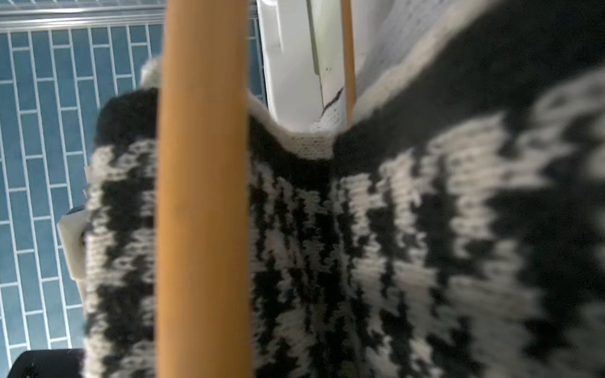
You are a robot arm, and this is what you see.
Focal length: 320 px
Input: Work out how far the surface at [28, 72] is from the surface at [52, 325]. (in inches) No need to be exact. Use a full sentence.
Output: A string stretched from the surface at [28, 72] to the surface at [52, 325] would measure 20 inches.
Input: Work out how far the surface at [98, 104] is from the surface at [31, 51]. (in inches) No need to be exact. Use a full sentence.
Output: Between the surface at [98, 104] and the surface at [31, 51], the distance is 7 inches.
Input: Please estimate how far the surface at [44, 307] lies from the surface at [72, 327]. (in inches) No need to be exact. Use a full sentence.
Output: A straight line from the surface at [44, 307] to the surface at [72, 327] would be 3 inches long.
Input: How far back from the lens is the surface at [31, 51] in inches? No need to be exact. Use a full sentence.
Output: From where the picture was taken, the surface at [31, 51] is about 28 inches away.
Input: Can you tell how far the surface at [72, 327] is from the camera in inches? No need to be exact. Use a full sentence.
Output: From the viewpoint of this photo, the surface at [72, 327] is 25 inches away.
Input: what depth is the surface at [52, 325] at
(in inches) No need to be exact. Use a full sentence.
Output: Seen from the camera, the surface at [52, 325] lies at a depth of 25 inches.
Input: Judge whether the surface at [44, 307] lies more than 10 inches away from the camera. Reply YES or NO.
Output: YES
